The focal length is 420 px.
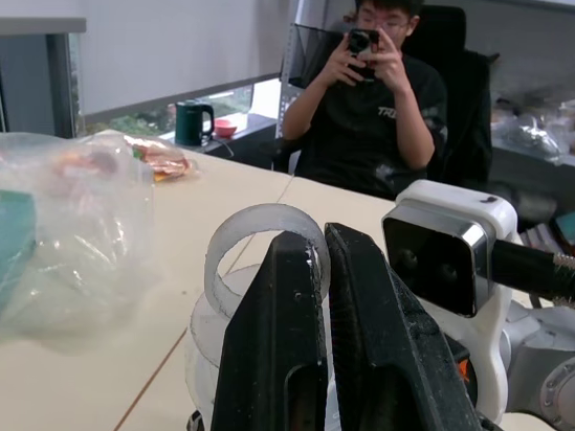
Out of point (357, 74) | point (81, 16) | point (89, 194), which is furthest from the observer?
point (357, 74)

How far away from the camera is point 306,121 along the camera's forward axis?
3.925ft

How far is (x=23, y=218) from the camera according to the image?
1.217ft

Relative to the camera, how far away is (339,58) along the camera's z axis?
1.045 m

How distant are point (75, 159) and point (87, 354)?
206 mm

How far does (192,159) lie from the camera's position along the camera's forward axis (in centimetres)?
64.9

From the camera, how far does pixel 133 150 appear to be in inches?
24.96

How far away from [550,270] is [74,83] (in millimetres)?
1001

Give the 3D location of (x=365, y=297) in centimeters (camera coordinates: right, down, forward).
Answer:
(1.3, 1.4, 7.0)

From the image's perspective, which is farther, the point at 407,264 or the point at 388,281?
the point at 407,264

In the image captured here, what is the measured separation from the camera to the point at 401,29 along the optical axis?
3.308ft

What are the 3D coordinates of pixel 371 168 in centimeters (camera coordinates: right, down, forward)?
(22.7, -12.8, 113.5)

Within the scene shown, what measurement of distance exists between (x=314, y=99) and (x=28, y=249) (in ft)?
3.013

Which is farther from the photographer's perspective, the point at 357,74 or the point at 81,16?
the point at 357,74

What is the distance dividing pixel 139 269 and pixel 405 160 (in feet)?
2.807

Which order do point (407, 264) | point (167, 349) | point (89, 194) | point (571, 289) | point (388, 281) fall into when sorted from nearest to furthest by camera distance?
point (388, 281)
point (571, 289)
point (407, 264)
point (167, 349)
point (89, 194)

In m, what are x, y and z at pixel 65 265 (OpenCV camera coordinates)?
(-0.209, 0.047, 0.383)

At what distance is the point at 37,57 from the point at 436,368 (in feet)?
3.473

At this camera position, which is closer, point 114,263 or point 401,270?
point 401,270

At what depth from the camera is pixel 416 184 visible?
0.179 meters

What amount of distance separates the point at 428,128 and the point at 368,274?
1.092m

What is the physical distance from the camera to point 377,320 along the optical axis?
6.5cm

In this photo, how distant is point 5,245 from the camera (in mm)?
334
